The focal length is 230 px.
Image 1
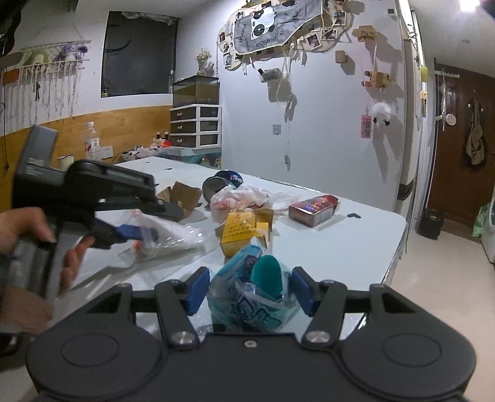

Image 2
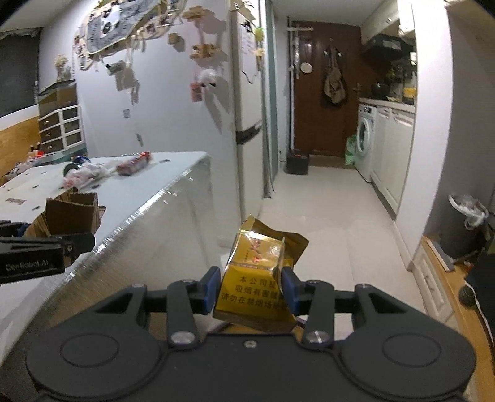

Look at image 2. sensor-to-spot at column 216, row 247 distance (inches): 24.7
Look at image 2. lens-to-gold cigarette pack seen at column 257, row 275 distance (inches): 4.9
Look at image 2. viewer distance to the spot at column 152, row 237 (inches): 13.9
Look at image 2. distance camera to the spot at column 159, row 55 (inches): 35.8
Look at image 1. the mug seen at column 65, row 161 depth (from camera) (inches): 26.7
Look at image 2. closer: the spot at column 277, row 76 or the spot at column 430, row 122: spot at column 430, row 122
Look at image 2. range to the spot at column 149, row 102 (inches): 41.5
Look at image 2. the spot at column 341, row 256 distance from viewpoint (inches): 51.6
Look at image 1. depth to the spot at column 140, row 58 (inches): 54.3
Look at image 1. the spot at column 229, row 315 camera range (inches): 4.8
